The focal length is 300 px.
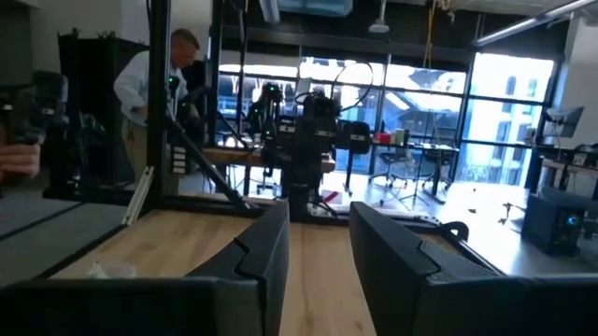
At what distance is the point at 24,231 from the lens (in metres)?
2.28

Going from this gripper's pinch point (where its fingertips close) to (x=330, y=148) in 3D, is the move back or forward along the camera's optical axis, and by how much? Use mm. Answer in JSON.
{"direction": "forward", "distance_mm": 494}

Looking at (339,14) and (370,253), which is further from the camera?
(339,14)

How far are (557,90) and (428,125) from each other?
1.65 meters

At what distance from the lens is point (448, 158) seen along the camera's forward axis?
14.622 feet

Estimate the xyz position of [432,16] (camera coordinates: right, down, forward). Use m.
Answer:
(1.866, -2.096, 4.170)

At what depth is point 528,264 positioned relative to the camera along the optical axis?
105.52 inches

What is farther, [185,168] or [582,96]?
[582,96]

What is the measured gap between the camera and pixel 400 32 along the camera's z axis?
4194mm

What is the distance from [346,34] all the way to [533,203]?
3.02 m

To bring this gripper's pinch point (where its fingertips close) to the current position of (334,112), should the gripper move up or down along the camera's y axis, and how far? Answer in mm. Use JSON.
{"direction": "up", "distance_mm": 130}

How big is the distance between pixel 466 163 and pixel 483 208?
731mm

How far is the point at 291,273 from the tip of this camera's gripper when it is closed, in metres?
0.45

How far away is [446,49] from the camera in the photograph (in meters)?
4.24

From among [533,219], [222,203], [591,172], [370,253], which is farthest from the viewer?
[533,219]

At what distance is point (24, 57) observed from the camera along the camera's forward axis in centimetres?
328.7

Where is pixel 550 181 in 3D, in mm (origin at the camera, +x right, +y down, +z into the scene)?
(2805, 147, 3332)

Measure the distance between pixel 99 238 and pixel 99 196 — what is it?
247mm

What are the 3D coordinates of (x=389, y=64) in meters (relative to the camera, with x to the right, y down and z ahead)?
(1.303, -1.460, 4.291)

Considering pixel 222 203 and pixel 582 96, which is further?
pixel 582 96

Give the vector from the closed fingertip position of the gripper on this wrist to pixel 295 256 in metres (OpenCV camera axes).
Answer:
(-0.013, 0.151, 0.480)

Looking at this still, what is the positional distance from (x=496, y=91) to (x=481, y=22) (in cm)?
96.3

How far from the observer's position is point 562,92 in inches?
153.40

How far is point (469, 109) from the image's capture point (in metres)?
4.38

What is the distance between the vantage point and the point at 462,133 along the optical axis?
442.9cm

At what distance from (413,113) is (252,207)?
4.21 metres

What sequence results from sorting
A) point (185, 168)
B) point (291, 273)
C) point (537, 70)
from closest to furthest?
point (291, 273)
point (185, 168)
point (537, 70)
